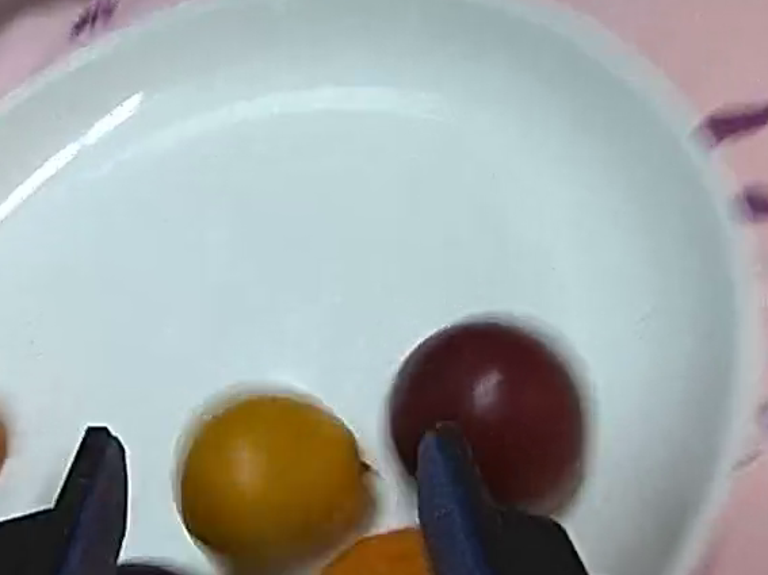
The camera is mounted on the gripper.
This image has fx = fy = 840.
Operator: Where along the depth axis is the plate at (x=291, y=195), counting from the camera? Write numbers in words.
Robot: Two hundred forty-five millimetres
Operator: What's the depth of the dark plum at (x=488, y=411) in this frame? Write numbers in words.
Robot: One hundred forty-two millimetres
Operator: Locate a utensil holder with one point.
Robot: Not in the image
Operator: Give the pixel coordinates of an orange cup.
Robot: No orange cup visible
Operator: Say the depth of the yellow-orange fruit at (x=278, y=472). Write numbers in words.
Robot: One hundred forty-eight millimetres
